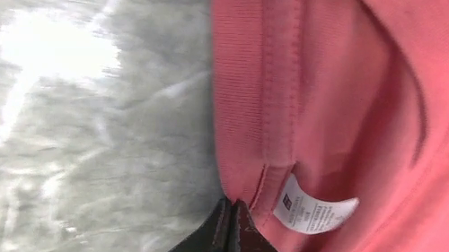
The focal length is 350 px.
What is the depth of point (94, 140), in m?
0.12
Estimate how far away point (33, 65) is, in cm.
10.6
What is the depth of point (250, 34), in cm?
10.9
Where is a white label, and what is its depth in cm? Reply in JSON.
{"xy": [305, 214], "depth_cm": 14.4}
